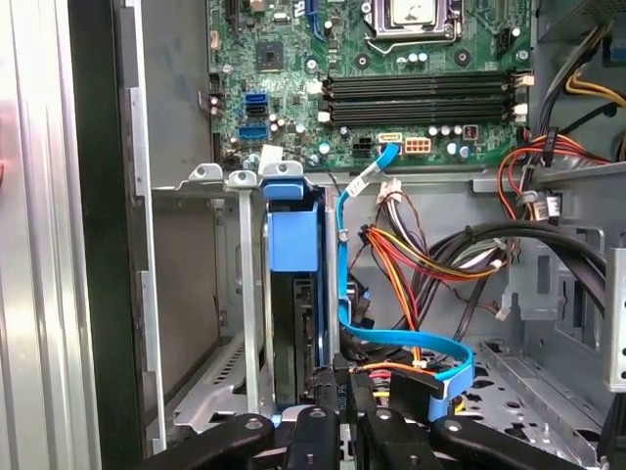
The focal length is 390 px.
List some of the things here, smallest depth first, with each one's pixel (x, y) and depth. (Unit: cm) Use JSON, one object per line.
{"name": "black cable bundle", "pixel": [587, 264], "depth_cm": 20.5}
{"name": "black cable bundle", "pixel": [586, 52], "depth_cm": 27.2}
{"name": "green motherboard", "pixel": [328, 83], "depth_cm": 28.8}
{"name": "black RAM slot", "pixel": [474, 75], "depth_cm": 29.0}
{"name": "black RAM slot", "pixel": [480, 104], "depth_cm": 29.2}
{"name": "CPU socket", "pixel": [392, 23], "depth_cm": 29.2}
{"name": "black RAM slot", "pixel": [400, 82], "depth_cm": 29.4}
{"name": "black RAM slot", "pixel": [382, 92], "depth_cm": 29.5}

